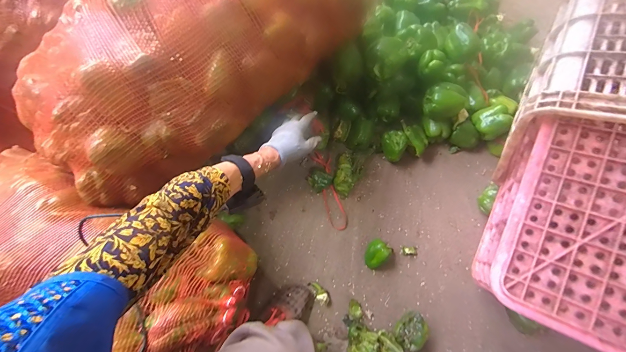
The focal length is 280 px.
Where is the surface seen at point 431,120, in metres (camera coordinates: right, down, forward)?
(0.340, -0.161, 0.807)

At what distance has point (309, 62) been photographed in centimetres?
59.9

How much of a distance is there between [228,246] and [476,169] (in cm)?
73.7

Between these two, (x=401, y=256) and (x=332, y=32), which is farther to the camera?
(x=401, y=256)

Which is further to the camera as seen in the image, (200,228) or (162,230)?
(200,228)

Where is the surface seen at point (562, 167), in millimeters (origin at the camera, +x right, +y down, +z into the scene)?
(397, -14, 447)

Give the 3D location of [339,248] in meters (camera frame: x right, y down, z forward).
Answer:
(0.075, 0.203, 0.783)

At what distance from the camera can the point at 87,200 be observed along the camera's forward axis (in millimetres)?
579

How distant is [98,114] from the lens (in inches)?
19.91

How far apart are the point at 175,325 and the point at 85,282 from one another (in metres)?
0.326

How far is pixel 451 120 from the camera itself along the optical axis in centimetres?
79.7

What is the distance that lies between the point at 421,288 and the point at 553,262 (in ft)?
1.263

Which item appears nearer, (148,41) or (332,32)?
(148,41)

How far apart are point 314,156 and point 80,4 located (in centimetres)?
59.7

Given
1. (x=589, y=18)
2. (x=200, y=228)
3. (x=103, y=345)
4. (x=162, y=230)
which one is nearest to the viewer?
(x=103, y=345)

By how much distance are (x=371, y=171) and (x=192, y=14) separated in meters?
0.581

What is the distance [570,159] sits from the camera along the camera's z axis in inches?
17.41

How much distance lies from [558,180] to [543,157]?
43 millimetres

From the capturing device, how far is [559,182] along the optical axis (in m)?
0.441

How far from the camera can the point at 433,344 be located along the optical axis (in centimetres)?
72.3

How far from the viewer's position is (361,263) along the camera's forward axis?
76.9 centimetres

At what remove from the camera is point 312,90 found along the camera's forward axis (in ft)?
2.449

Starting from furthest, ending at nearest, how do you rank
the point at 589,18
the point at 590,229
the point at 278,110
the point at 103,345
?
the point at 278,110, the point at 589,18, the point at 590,229, the point at 103,345
